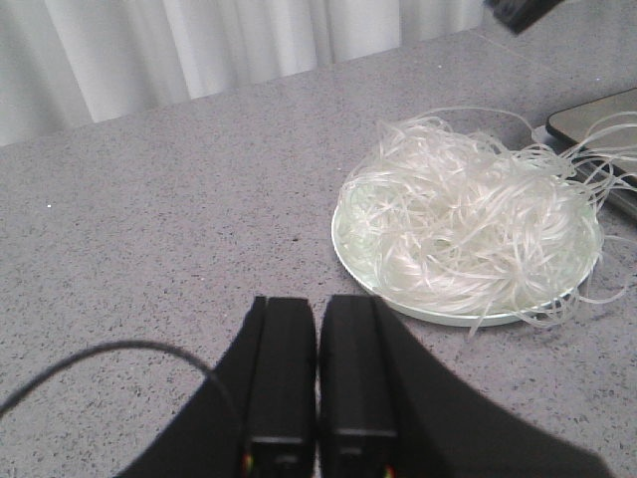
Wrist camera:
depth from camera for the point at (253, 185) 46 centimetres
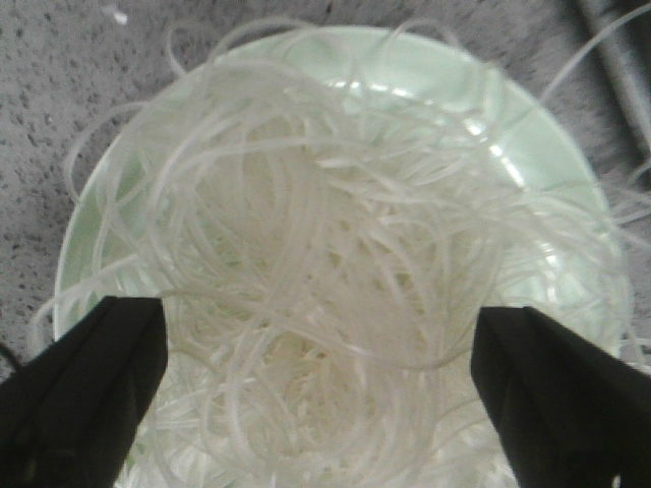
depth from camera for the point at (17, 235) 17 centimetres
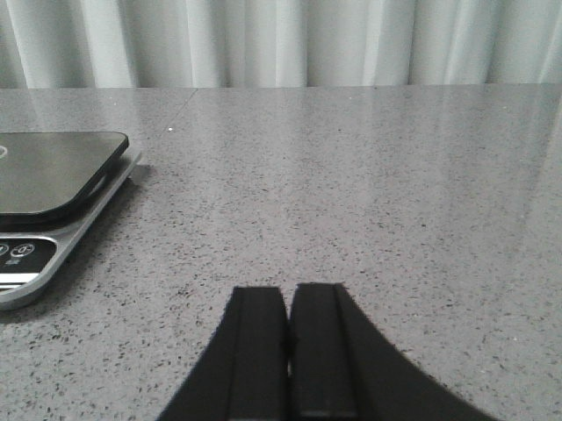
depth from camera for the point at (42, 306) 24 centimetres
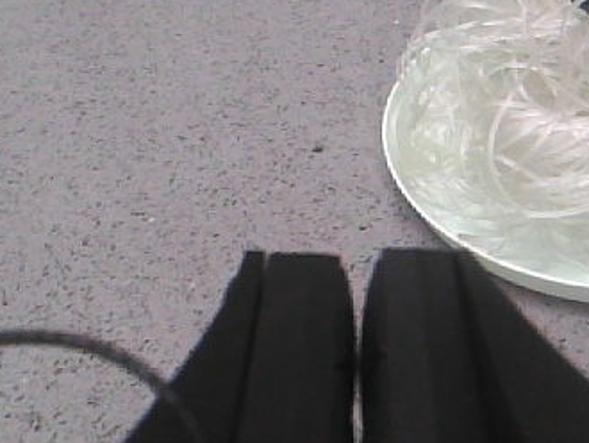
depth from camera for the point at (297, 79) 43 centimetres
